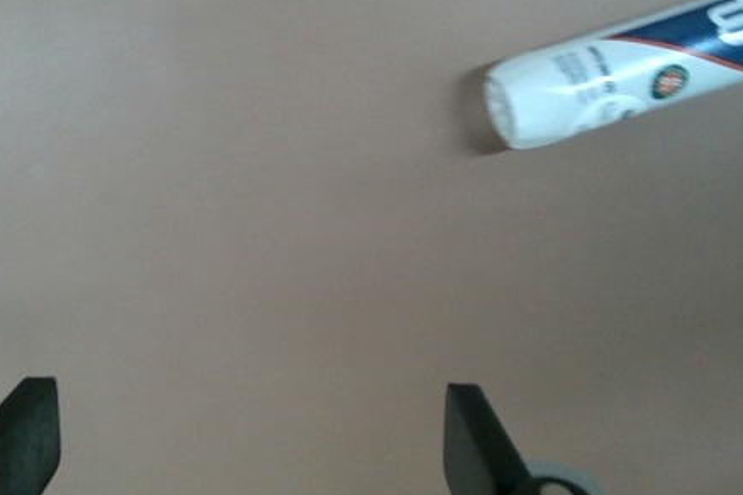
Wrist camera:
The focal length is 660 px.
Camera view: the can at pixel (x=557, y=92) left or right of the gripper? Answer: right
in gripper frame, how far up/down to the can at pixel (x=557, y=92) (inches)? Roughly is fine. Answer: Move the gripper 4 in up.
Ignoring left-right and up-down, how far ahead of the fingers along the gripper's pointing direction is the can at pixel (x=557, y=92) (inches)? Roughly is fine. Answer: About 13 in, forward only.
